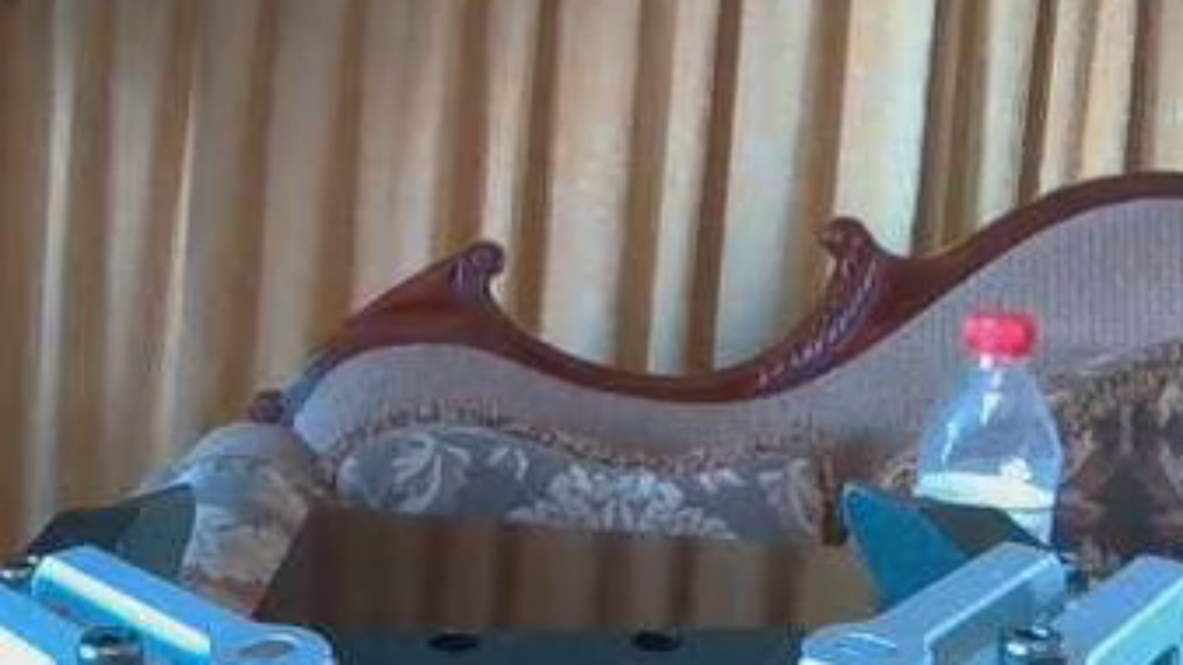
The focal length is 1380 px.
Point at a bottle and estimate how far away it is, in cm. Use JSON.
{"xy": [988, 439], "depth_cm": 65.8}
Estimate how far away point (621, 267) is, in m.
2.678
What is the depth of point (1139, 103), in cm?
267.2
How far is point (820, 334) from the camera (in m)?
2.150
